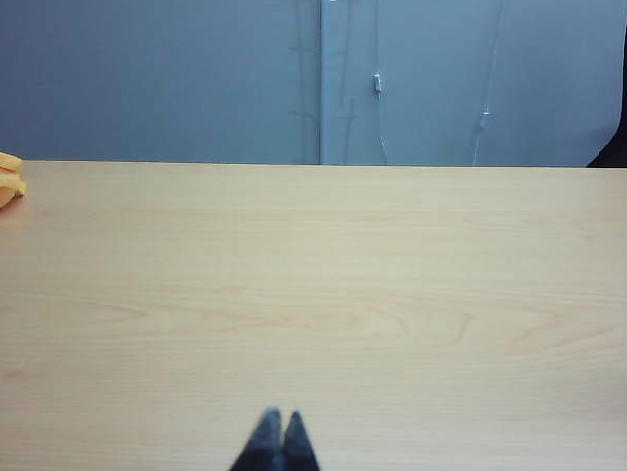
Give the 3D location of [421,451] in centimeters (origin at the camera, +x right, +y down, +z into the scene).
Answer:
(6.3, 12.6, 27.5)

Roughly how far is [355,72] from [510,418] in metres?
1.695

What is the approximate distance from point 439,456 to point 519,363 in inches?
4.17

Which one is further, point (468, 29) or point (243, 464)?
point (468, 29)

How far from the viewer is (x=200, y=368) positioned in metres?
0.340

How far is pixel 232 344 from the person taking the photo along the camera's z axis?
363mm

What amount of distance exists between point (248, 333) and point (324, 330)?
0.060 meters

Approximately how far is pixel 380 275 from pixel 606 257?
234mm

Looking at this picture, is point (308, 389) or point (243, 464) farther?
point (308, 389)

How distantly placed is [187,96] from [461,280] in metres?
1.688

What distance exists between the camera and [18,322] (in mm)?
392

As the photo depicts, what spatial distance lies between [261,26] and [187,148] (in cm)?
56.9

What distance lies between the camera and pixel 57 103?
6.273ft

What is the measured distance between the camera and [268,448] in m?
0.085

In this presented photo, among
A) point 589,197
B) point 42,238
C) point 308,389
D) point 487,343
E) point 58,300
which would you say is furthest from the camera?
point 589,197

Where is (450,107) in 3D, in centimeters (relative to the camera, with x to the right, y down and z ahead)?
(53.8, -50.5, 185.5)

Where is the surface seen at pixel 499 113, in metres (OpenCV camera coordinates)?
(0.731, -0.481, 1.851)

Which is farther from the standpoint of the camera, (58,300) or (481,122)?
(481,122)

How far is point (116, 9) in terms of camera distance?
1.753 metres

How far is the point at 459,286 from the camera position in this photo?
0.426m

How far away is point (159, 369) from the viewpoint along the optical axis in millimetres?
340

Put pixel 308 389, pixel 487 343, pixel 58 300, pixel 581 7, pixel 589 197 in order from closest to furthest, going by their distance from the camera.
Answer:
1. pixel 308 389
2. pixel 487 343
3. pixel 58 300
4. pixel 589 197
5. pixel 581 7

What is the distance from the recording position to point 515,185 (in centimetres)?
64.5
